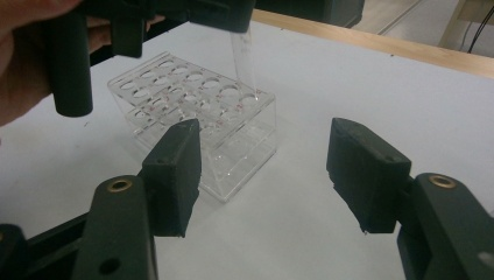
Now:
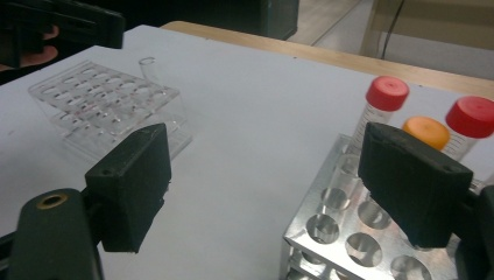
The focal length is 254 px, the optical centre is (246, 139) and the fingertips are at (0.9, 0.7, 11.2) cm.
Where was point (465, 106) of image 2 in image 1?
out of view
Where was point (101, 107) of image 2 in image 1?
[183, 110]
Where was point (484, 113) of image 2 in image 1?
out of view
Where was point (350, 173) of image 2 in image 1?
out of view
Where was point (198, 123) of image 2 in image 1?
[283, 131]
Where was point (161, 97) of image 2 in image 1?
[253, 103]
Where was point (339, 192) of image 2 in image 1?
out of view
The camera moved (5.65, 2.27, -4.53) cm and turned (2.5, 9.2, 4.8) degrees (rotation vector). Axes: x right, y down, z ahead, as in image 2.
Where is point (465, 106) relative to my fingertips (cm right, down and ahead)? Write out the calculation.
Match in image 1: out of view, so can't triangulate
Estimated depth: about 12.5 cm
Right of the camera = (x - centre x) * depth / focal length = (465 - 246) * 12.5 / 254 = 10.8 cm
Down from the camera = (y - centre y) * depth / focal length = (106 - 139) * 12.5 / 254 = -1.6 cm
From the fingertips = (right, down, depth) - fingertips = (10.8, -1.6, 12.5) - (0.9, 0.7, 11.2) = (9.9, -2.3, 1.3) cm
Between the fingers? no
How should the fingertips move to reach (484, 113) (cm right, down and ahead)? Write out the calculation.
Match in image 1: out of view, so can't triangulate
Estimated depth: about 12.1 cm
Right of the camera = (x - centre x) * depth / focal length = (484 - 246) * 12.1 / 254 = 11.3 cm
Down from the camera = (y - centre y) * depth / focal length = (113 - 139) * 12.1 / 254 = -1.2 cm
From the fingertips = (right, down, depth) - fingertips = (11.3, -1.2, 12.1) - (0.9, 0.7, 11.2) = (10.4, -1.9, 0.9) cm
Between the fingers? no
